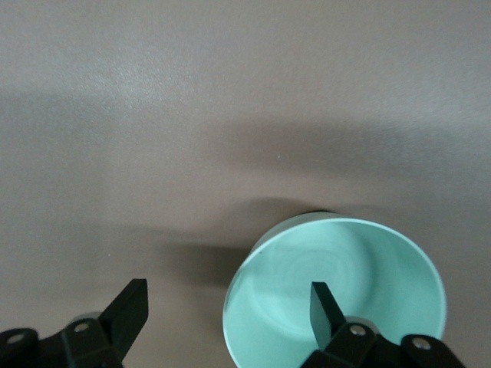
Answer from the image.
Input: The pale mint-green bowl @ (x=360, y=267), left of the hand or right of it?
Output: right
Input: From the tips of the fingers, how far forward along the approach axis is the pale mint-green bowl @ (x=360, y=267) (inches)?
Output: 1.4
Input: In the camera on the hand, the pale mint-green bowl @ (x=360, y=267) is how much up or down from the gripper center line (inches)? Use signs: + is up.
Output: 0.2
